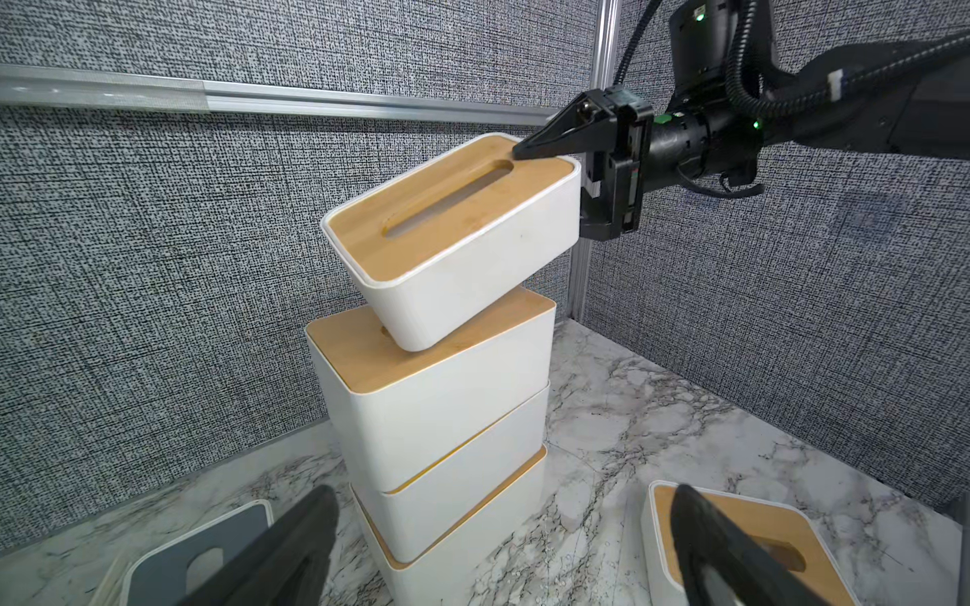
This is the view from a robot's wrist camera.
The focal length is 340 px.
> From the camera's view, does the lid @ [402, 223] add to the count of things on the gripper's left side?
yes
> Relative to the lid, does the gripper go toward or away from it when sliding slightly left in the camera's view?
toward
